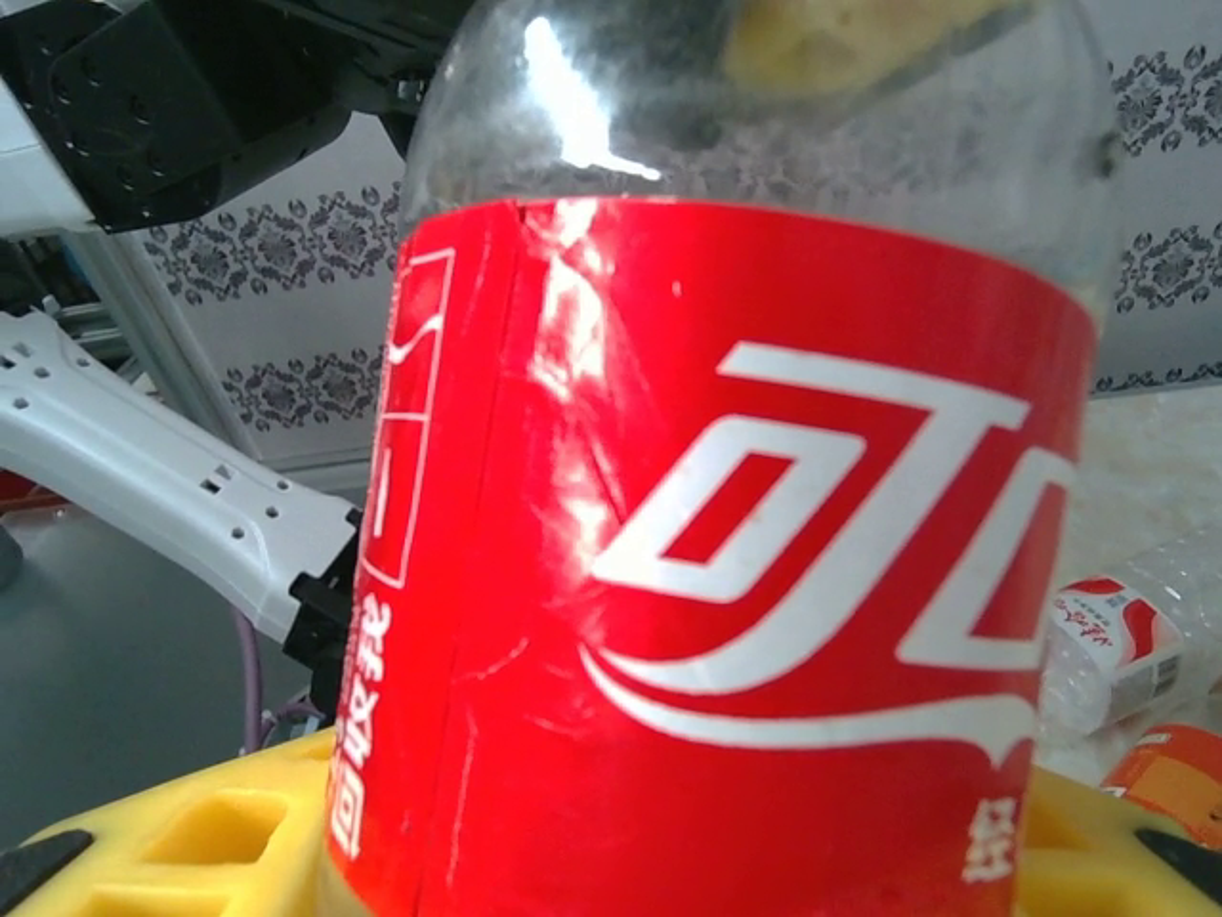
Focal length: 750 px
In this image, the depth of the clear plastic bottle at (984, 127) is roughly 2.1 inches.
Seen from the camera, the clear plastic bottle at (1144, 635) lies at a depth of 14.2 inches.
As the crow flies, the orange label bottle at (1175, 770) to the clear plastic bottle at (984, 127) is 14.4 inches.
